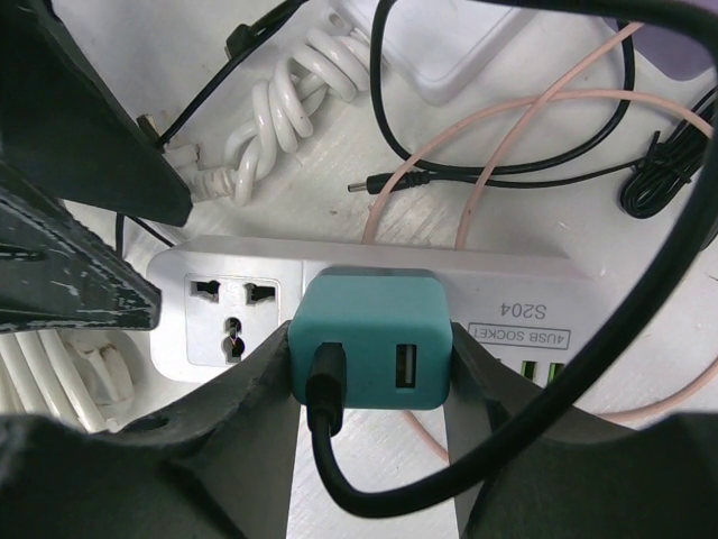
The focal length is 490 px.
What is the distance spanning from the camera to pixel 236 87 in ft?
0.715

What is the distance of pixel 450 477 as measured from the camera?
77mm

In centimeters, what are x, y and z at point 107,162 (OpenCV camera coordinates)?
(-9.5, -4.0, 18.6)

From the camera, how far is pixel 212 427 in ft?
0.232

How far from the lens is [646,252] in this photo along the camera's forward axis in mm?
189

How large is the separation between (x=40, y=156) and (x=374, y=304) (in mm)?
143

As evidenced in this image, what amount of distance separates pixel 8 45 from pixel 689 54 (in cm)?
22.9

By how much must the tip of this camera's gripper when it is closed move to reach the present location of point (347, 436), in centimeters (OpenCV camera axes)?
(-1.0, 5.8, 7.4)

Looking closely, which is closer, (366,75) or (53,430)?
(53,430)

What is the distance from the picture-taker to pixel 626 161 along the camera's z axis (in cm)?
18.7

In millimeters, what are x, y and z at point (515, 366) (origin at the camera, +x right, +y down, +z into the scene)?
(52, 32, 158)

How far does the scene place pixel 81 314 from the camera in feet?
0.453

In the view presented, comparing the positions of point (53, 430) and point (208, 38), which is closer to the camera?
point (53, 430)

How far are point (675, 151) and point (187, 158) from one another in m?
0.198

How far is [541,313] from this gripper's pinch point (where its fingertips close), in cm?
5.4

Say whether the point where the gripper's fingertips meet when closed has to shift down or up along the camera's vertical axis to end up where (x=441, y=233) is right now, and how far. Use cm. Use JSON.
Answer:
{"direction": "up", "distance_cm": 3.5}

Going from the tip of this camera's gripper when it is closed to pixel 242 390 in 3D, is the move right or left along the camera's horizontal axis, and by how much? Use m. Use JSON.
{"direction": "left", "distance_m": 0.026}

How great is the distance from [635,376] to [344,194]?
5.65 inches

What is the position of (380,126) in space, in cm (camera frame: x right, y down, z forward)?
(0.9, -5.9, 19.9)

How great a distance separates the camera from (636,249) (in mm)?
189

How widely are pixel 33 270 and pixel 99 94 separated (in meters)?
0.076

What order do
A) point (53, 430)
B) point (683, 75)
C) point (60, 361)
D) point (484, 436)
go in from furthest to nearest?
point (60, 361) → point (683, 75) → point (484, 436) → point (53, 430)

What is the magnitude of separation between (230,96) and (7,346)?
14.6cm

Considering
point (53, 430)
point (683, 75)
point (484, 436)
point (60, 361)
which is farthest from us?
point (60, 361)

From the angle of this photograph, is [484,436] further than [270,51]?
No

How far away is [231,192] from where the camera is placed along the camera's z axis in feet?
0.681

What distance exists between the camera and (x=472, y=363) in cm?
10.3
